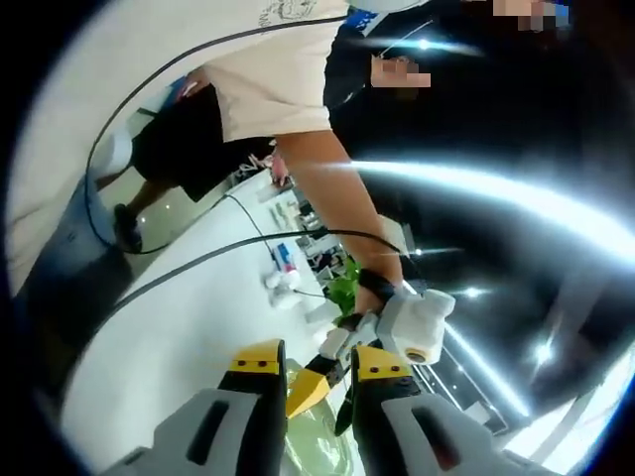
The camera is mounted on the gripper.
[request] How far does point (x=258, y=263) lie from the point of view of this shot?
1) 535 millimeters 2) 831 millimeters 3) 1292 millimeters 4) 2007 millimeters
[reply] 1) 535 millimeters
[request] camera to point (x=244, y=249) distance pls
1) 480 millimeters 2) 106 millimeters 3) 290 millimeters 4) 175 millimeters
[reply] 1) 480 millimeters
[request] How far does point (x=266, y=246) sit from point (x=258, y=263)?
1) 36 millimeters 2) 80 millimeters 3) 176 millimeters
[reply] 3) 176 millimeters
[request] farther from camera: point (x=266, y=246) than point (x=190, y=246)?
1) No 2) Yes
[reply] 2) Yes
